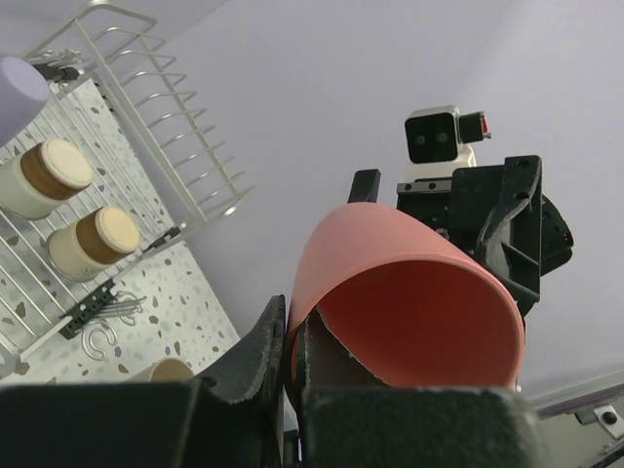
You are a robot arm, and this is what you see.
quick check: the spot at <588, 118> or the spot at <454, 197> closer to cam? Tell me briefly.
The spot at <454, 197>, by the look of it.
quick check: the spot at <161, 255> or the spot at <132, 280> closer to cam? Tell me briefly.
The spot at <132, 280>, by the look of it.
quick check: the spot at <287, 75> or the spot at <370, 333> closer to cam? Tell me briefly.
The spot at <370, 333>, by the look of it.
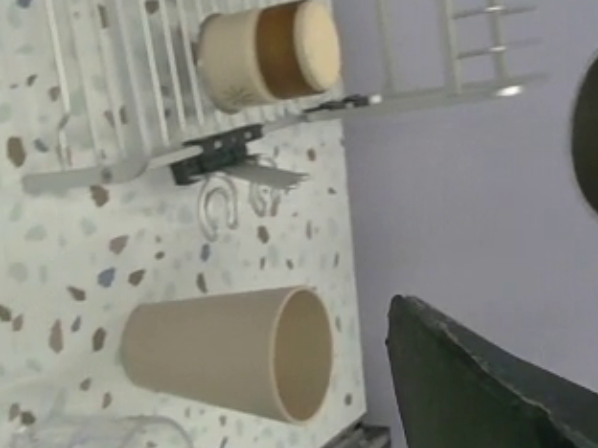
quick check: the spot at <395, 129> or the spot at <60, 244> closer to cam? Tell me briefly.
The spot at <60, 244>, by the look of it.
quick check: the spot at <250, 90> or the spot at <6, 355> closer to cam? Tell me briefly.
The spot at <6, 355>, by the look of it.
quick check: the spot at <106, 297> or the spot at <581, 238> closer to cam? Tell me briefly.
The spot at <106, 297>, by the look of it.
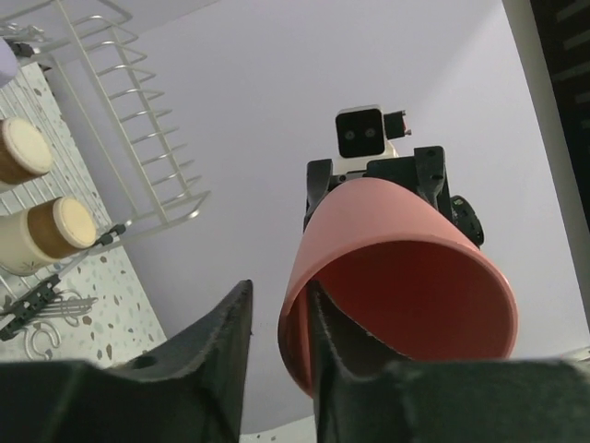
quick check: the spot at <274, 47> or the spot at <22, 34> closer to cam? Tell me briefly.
The spot at <22, 34>, by the look of it.
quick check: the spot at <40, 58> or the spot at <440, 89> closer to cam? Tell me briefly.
The spot at <40, 58>, by the look of it.
